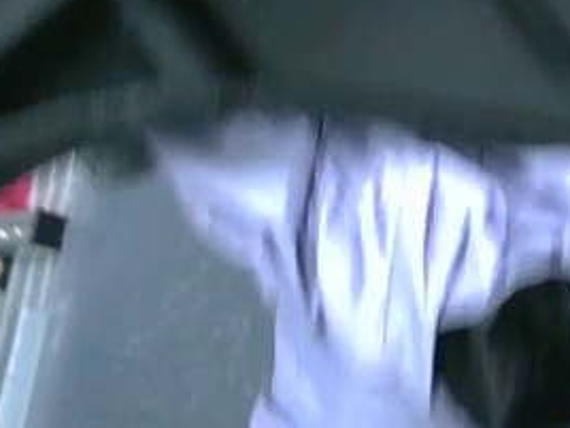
I need to know: is the spot at (505, 99) over 6 centimetres from the camera? Yes or no?
yes

Find the real distance, not the image one, between the spot at (3, 158) and the spot at (43, 414). Give it in centimeters.
63.9

Please identify which of the spot at (309, 173) and the spot at (43, 414) is nearest the camera.
spot at (309, 173)

the depth at the spot at (3, 158) in centimeters?
13.5

I'd like to know the distance between the spot at (222, 422) and the spot at (309, 173). Give it in centimeters.
45.9

